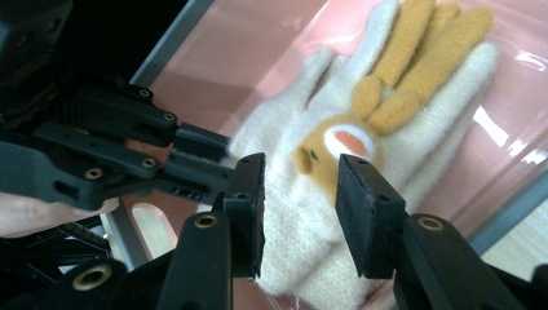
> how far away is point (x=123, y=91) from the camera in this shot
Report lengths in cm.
15.7 centimeters
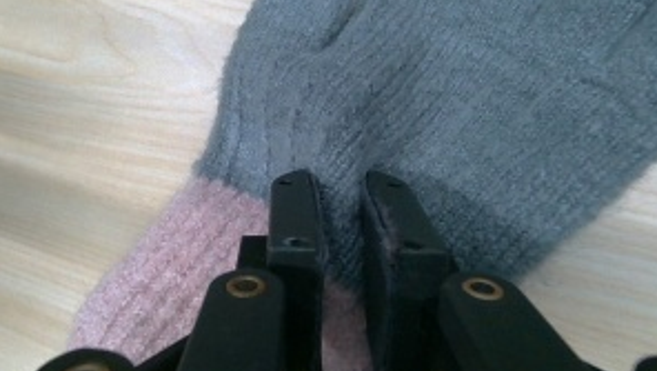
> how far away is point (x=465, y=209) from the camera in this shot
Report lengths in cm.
11.1 centimeters
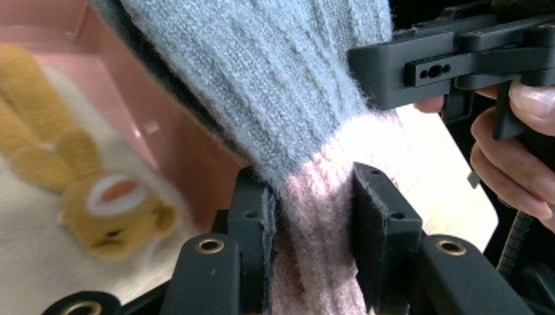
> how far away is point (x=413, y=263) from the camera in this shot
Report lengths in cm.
7.3 centimeters
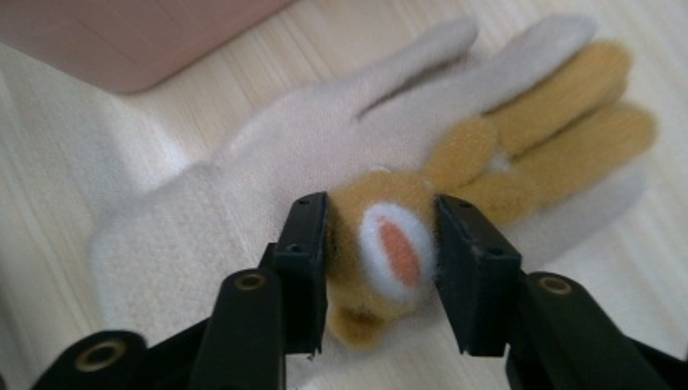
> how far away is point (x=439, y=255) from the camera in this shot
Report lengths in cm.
9.1 centimeters
